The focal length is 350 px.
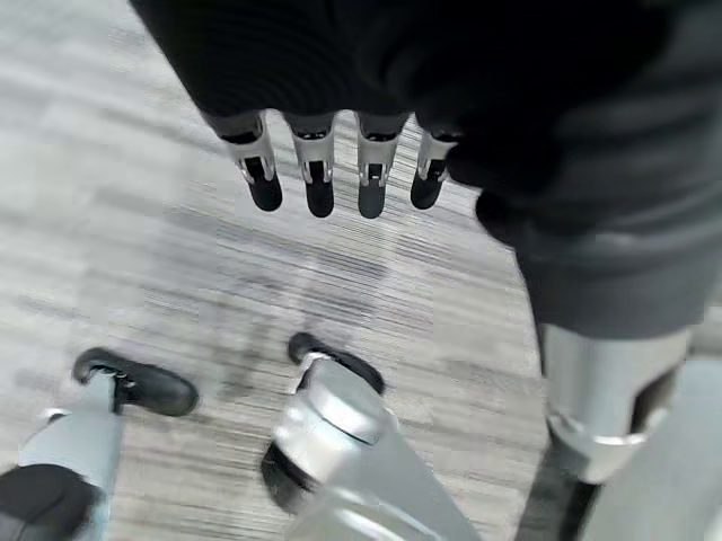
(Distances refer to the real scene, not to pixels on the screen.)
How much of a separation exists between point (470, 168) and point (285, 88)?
0.043 metres

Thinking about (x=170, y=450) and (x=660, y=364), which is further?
(x=170, y=450)

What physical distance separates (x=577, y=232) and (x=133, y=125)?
27.30 inches

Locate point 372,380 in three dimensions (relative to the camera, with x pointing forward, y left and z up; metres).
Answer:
(0.581, -0.007, -0.148)

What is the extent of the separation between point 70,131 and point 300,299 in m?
0.442

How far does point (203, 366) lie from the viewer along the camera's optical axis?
60.7cm

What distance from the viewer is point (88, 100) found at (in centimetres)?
55.1

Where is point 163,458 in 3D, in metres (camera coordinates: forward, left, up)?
(0.617, 0.358, -0.292)

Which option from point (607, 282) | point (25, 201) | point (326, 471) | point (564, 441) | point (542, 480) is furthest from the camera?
point (542, 480)

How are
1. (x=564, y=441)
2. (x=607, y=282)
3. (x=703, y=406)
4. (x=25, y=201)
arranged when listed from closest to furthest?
(x=607, y=282)
(x=564, y=441)
(x=703, y=406)
(x=25, y=201)

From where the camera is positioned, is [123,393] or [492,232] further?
[123,393]

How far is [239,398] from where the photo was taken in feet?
2.031

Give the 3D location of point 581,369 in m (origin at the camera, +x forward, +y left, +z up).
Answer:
(0.081, -0.049, -0.018)

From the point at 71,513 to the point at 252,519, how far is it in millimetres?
439

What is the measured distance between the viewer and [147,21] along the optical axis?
0.206 feet

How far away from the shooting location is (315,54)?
0.213 feet

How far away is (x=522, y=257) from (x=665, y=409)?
5.9cm

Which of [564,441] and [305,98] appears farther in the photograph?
[564,441]

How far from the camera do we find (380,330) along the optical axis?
24.97 inches

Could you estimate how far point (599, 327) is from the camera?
2.81 inches

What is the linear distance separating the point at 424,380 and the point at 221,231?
1.450 feet

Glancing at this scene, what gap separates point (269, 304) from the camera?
0.608 m

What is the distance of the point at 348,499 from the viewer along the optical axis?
0.223 m
